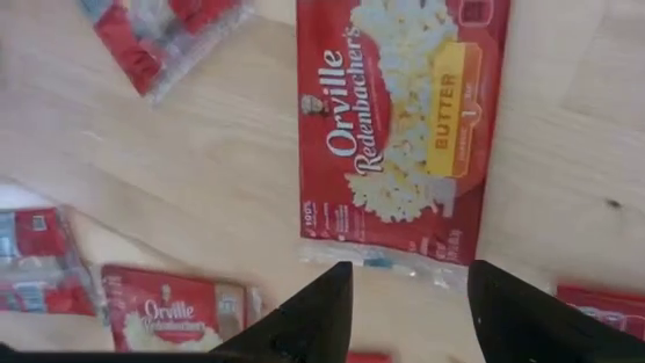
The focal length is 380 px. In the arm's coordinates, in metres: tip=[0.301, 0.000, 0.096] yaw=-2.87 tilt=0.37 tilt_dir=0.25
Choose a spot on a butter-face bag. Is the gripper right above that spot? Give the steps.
Butter-face bag: at (400, 122)
Spot straight below the gripper: (459, 189)
Offset right in the picture ≈ -0.031 m
Offset up in the picture ≈ 0.033 m
Picture right, in the arm's axes = (cos(yaw), sin(yaw)) = (cos(-2.87), sin(-2.87)) = (-0.963, -0.268)
Picture up, in the arm's axes = (-sin(yaw), cos(yaw)) = (0.268, -0.963)
Move = offset right × picture right + offset up × picture up = -0.031 × (-0.963, -0.268) + 0.033 × (0.268, -0.963) = (0.039, -0.023) m
Goal = tip + move = (0.301, 0.000) + (0.039, -0.023) = (0.340, -0.023) m
Length of the move = √(0.039² + (-0.023)²) = 0.045 m
Lined up (within 0.02 m)? 0.045 ≥ 0.02, so no
